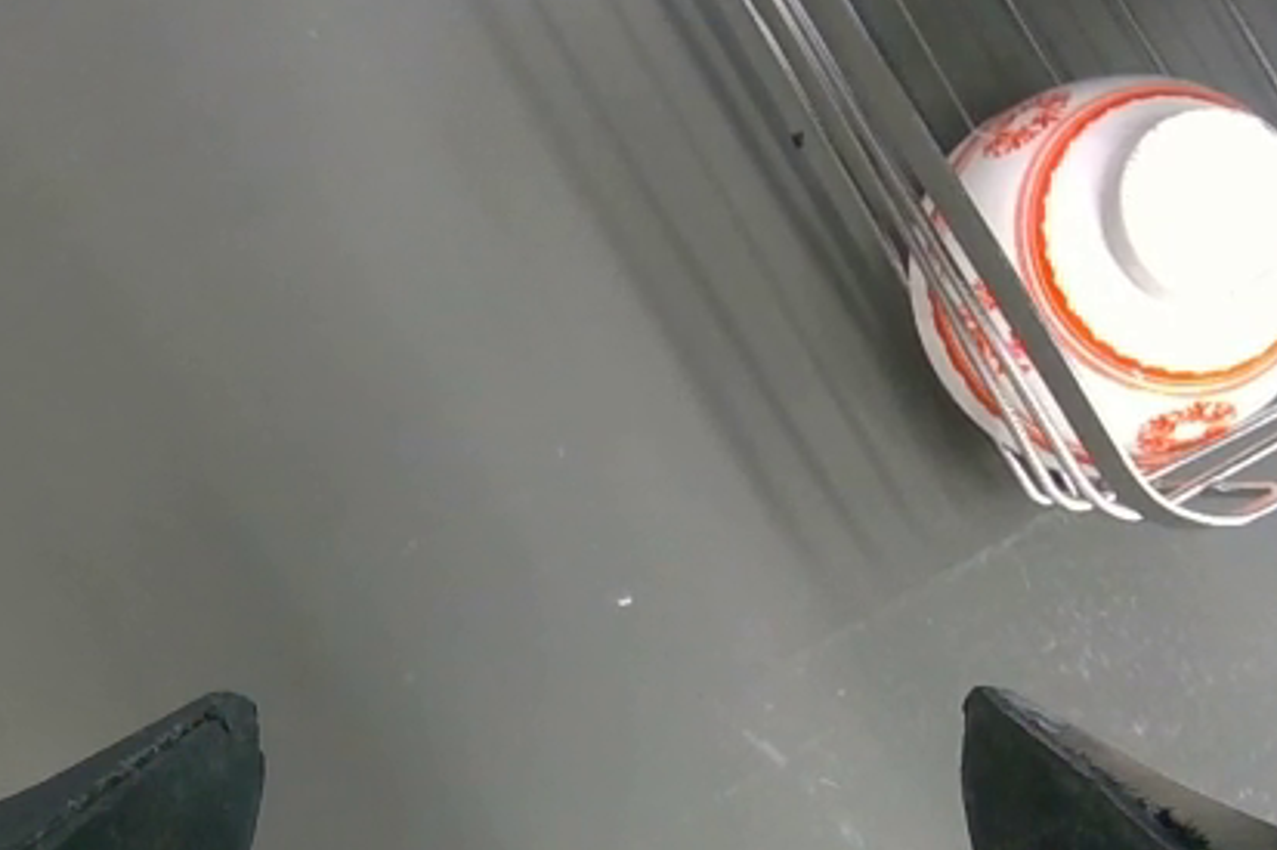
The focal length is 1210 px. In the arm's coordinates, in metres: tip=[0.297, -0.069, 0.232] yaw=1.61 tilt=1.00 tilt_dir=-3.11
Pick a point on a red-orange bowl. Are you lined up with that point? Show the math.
Red-orange bowl: pixel (1123, 255)
Where the gripper would land if lowered straight down: (607, 720)
Error right in the picture ≈ 0.125 m
Error up in the picture ≈ 0.112 m
Picture right, in the arm's axes = (cos(yaw), sin(yaw)) = (cos(1.61), sin(1.61)) = (-0.039, 0.999)
Picture up, in the arm's axes = (-sin(yaw), cos(yaw)) = (-0.999, -0.039)
Move = error right × picture right + error up × picture up = 0.125 × (-0.039, 0.999) + 0.112 × (-0.999, -0.039) = (-0.117, 0.121) m
Target = tip + move = (0.297, -0.069) + (-0.117, 0.121) = (0.180, 0.052) m
Distance to move = √((-0.117)² + 0.121²) = 0.168 m
Lined up (within 0.02 m)? 0.168 ≥ 0.02, so no
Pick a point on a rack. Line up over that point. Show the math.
Rack: pixel (830, 72)
Where the gripper would land if lowered straight down: (607, 720)
Error right in the picture ≈ 0.070 m
Error up in the picture ≈ 0.200 m
Picture right, in the arm's axes = (cos(yaw), sin(yaw)) = (cos(1.61), sin(1.61)) = (-0.039, 0.999)
Picture up, in the arm's axes = (-sin(yaw), cos(yaw)) = (-0.999, -0.039)
Move = error right × picture right + error up × picture up = 0.070 × (-0.039, 0.999) + 0.200 × (-0.999, -0.039) = (-0.203, 0.062) m
Target = tip + move = (0.297, -0.069) + (-0.203, 0.062) = (0.094, -0.007) m
Distance to move = √((-0.203)² + 0.062²) = 0.212 m
Lined up before the move (within 0.02 m)? 0.212 ≥ 0.02, so no
